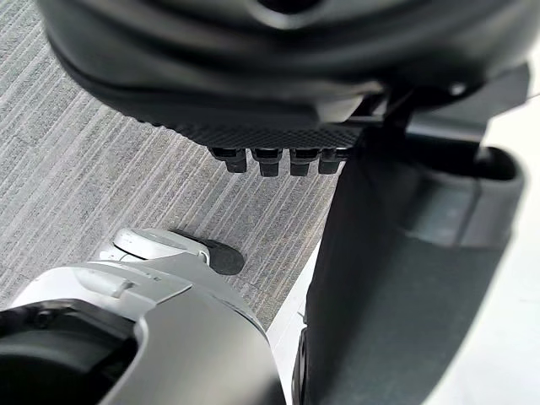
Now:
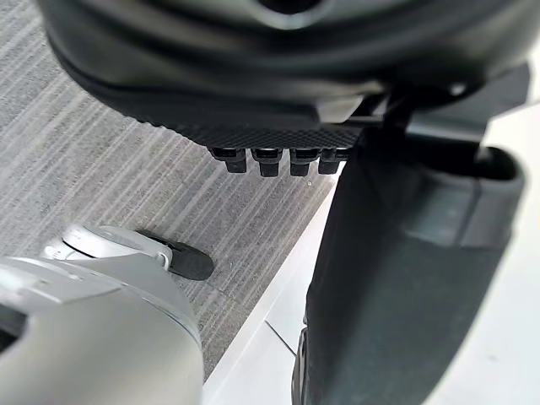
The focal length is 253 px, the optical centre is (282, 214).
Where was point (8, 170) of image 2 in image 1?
[47, 180]
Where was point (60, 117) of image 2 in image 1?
[90, 126]
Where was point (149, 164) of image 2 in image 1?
[177, 166]
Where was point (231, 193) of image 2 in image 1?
[256, 188]
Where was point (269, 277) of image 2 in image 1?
[298, 269]
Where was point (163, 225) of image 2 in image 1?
[193, 224]
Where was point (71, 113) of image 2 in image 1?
[100, 121]
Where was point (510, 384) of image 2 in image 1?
out of view
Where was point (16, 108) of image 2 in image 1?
[49, 120]
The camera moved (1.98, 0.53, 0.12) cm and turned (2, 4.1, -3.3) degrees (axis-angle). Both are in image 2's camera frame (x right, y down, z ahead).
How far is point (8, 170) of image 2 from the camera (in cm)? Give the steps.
Same point in image 1: (47, 180)
Lens distortion: too large to triangulate
Depth by eye ≈ 50.8 cm
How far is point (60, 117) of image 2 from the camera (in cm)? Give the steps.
Same point in image 1: (90, 126)
Lens distortion: small
Corrected for the turn = (90, 126) rotated by (-2, -4.1, 3.3) degrees = (68, 119)
Disparity in x = 68 - 60 = 8 px, too small to triangulate
Depth by eye ≈ 54.0 cm
